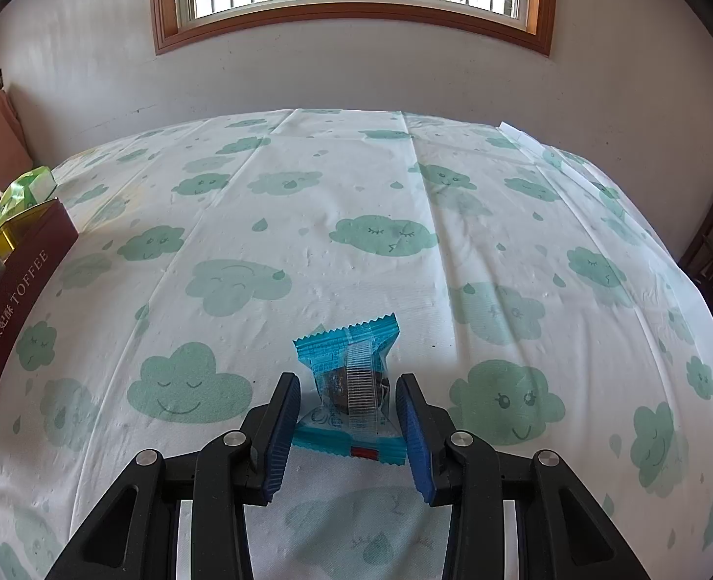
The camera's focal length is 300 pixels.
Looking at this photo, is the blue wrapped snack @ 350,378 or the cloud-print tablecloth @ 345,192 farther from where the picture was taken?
The cloud-print tablecloth
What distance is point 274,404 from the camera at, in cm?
9.1cm
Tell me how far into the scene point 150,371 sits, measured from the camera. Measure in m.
0.126m
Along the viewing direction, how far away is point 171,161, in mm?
309mm
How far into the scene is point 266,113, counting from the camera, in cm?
44.0cm
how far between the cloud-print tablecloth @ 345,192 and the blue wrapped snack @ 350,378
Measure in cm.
17.8cm
